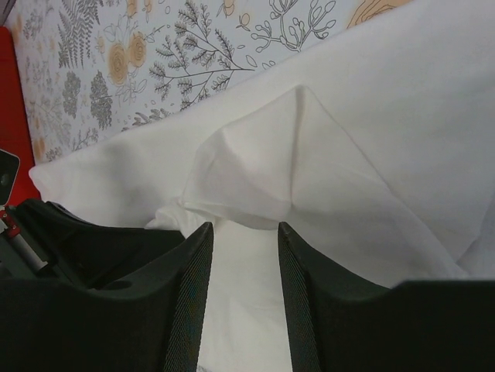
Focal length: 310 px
Measure the gap from the fingertips to the white cloth at (358, 142).
1) 0.071 m 2) 0.033 m 3) 0.015 m
Answer: 1
